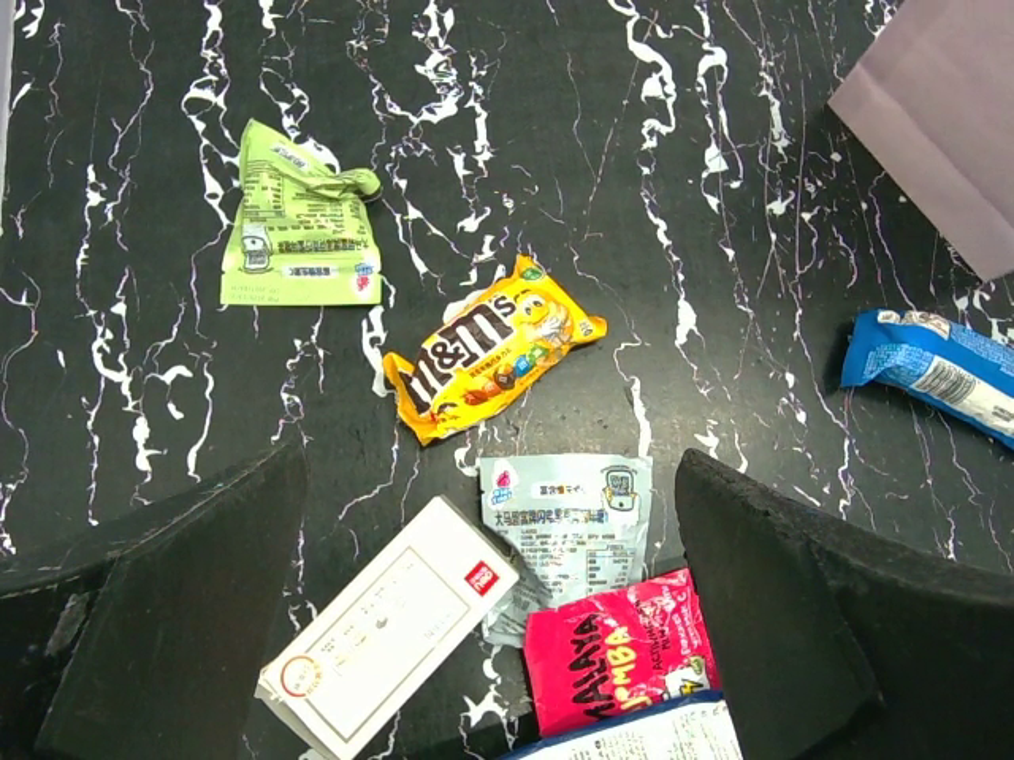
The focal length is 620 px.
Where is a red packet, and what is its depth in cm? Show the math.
Location: (613, 653)
Opposite edges: (598, 593), (632, 710)
Apparent size = √((632 − 598)² + (710 − 593)²) = 122 px
Actual size ≈ 5.7 cm
Distance from the camera = focal length × actual size / apparent size = 620 × 5.7 / 122 = 29.0 cm
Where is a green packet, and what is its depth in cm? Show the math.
Location: (301, 249)
Opposite edges: (301, 148), (301, 304)
Apparent size = 304 − 148 = 156 px
Actual size ≈ 8.8 cm
Distance from the camera = focal length × actual size / apparent size = 620 × 8.8 / 156 = 35.0 cm
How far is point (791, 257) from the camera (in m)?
0.373
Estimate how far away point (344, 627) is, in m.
0.278
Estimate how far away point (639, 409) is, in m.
0.346
